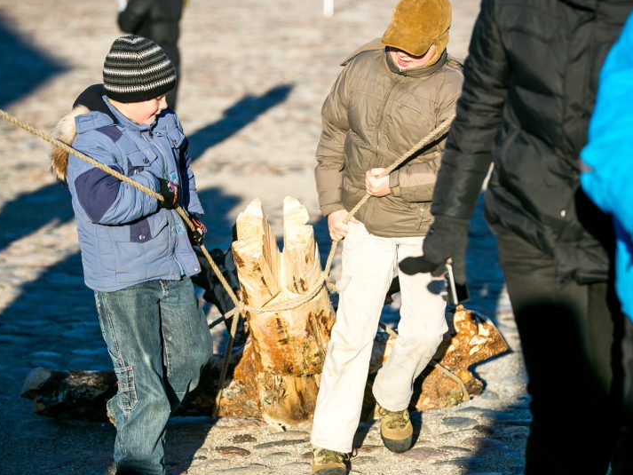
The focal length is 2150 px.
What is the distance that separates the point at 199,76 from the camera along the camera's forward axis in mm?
32081

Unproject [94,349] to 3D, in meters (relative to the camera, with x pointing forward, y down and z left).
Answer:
(11.95, 0.62, 1.23)

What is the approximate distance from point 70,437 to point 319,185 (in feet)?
5.40

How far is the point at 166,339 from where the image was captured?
871 cm

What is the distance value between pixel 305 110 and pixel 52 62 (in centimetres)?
782

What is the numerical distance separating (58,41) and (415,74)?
29.7 meters

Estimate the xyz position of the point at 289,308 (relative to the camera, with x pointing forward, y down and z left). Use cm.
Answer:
(945, 31, 12)

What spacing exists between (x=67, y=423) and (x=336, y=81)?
7.09 ft

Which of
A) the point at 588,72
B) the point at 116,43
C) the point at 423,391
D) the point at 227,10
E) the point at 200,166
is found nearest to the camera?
the point at 588,72

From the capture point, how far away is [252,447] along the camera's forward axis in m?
9.49

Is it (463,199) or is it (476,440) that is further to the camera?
(476,440)

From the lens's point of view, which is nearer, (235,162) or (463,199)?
(463,199)

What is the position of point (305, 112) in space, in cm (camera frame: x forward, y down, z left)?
(2726, -158, 13)

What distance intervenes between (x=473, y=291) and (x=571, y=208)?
25.7 feet

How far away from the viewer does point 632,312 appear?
535cm

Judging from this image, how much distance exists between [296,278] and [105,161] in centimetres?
162

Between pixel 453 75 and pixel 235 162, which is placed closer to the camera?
pixel 453 75

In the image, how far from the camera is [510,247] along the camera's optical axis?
6.47m

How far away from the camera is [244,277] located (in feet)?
30.8

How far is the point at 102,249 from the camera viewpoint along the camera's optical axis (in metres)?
8.18

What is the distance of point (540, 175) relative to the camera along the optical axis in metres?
6.10

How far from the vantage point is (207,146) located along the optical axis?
77.6 feet

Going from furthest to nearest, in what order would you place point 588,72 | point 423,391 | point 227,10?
point 227,10 → point 423,391 → point 588,72
